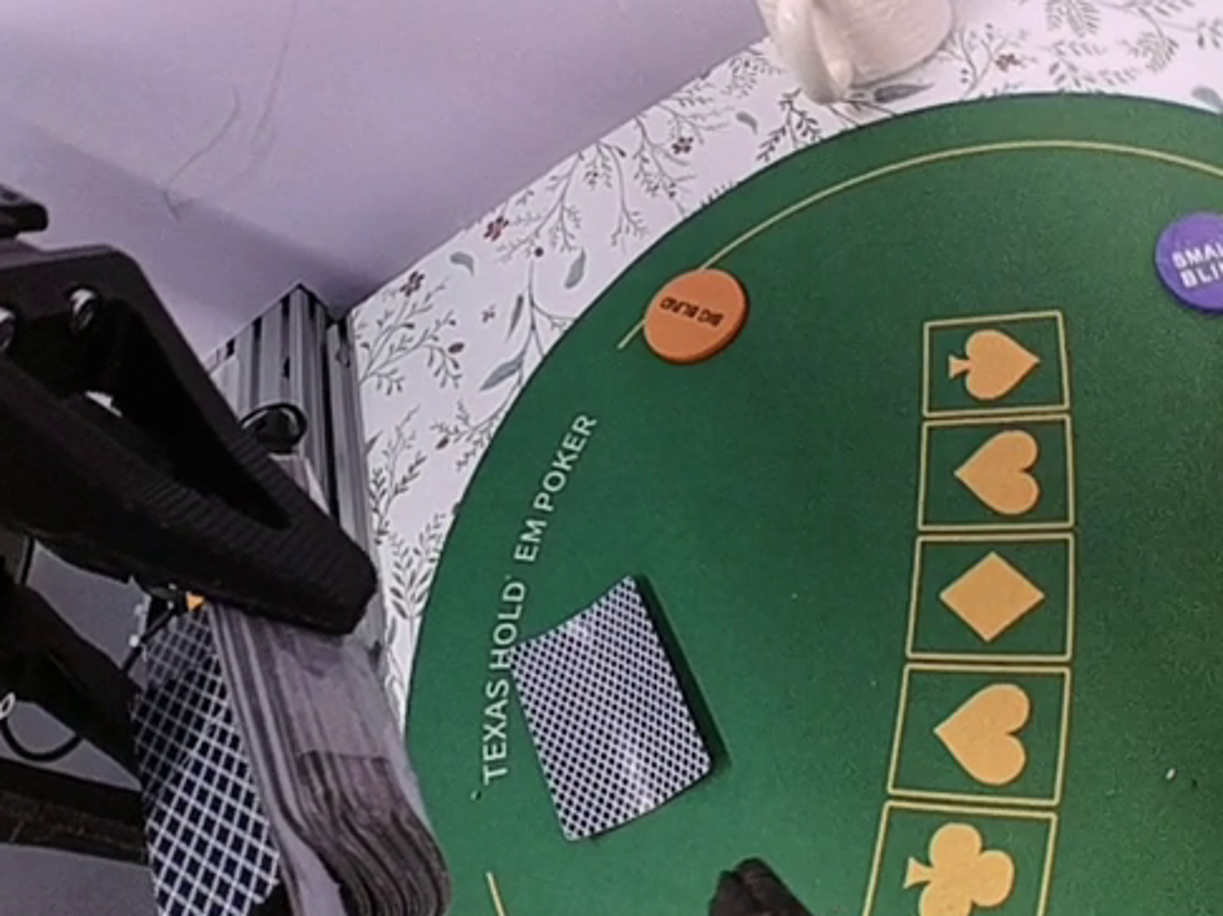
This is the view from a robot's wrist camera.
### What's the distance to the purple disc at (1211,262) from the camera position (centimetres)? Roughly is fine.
24

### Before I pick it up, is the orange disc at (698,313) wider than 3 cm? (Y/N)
Y

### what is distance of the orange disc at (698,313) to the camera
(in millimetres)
372

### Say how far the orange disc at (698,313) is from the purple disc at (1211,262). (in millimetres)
221

